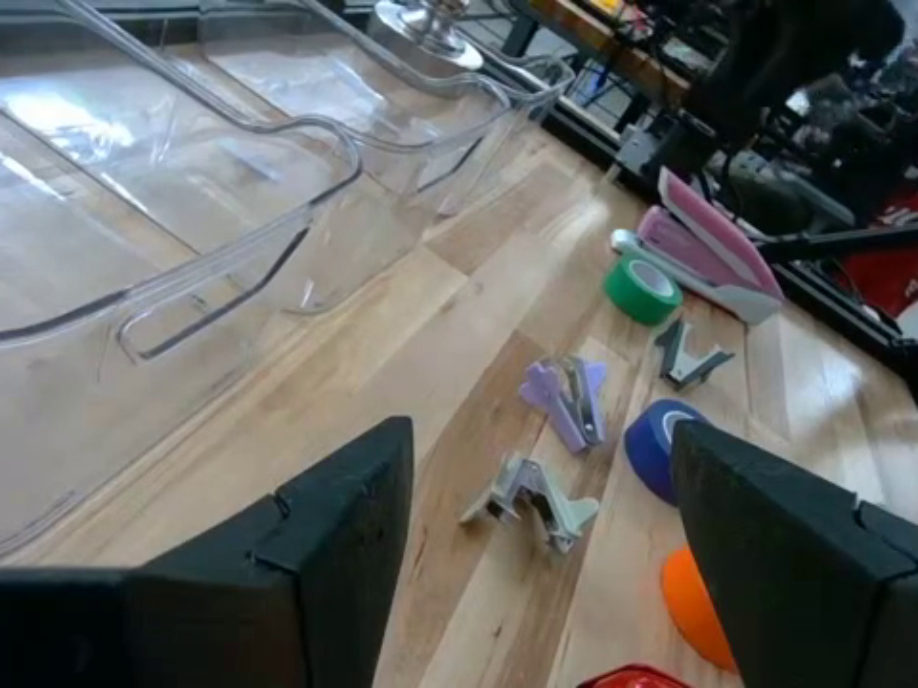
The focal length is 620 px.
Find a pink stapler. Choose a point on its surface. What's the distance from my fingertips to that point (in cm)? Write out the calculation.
Where the fingertips would meet: pixel (546, 457), depth ≈ 11.0 cm
Pink stapler: pixel (685, 239), depth ≈ 55.4 cm
Forward = object depth - fingertip depth = 55.4 - 11.0 = 44.4 cm
Right of the fingertips ≈ 16.6 cm
Down from the fingertips ≈ -11.8 cm
Distance = sqrt(forward^2 + right^2 + down^2) = sqrt(44.4^2 + 16.6^2 + (-11.8)^2) = 48.8 cm
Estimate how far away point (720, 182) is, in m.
0.706
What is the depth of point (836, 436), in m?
0.515
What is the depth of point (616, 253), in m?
0.564
